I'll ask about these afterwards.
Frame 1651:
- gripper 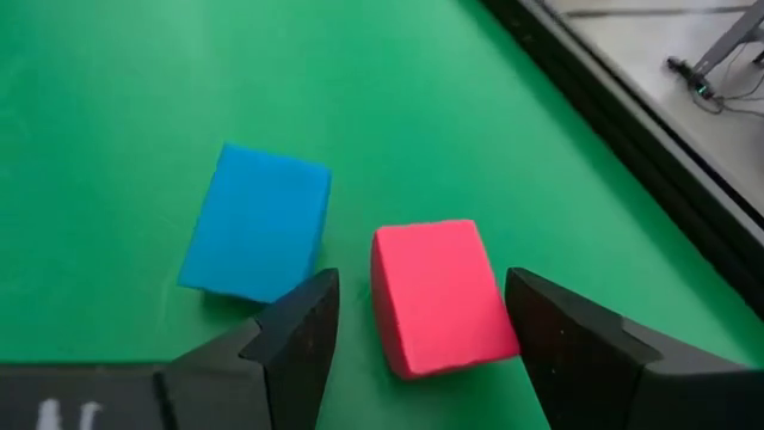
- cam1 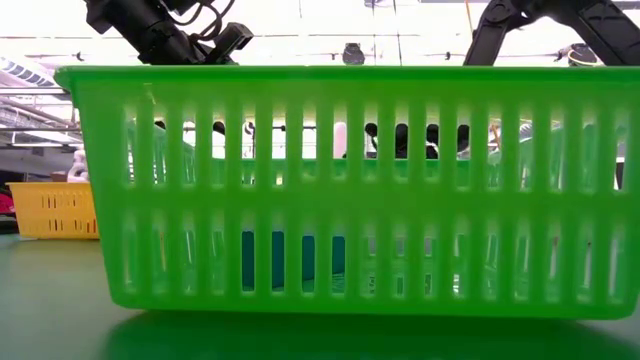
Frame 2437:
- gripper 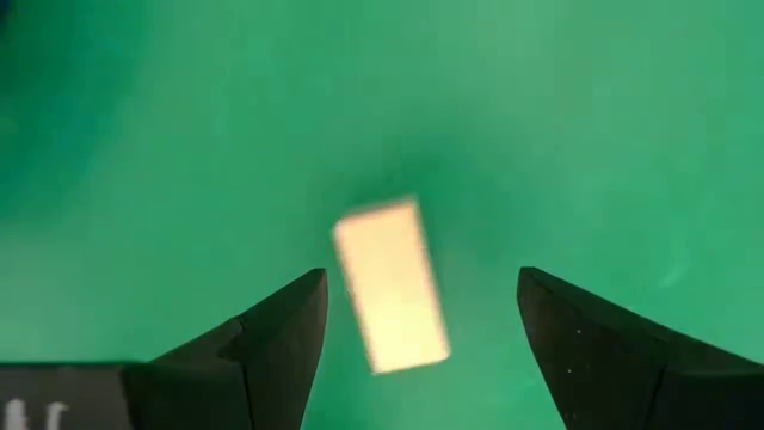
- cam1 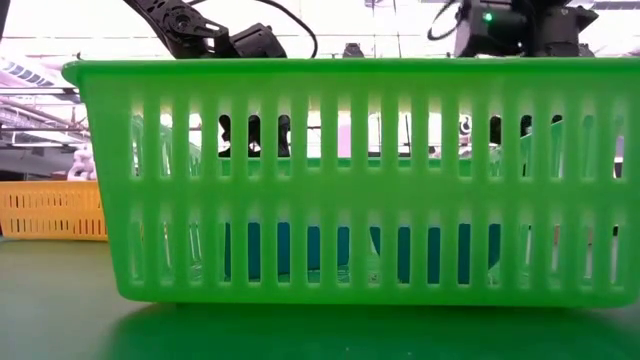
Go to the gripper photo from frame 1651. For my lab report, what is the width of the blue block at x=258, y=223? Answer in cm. 3.1 cm
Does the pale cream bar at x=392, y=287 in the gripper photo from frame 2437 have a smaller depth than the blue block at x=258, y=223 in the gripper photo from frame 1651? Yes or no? No
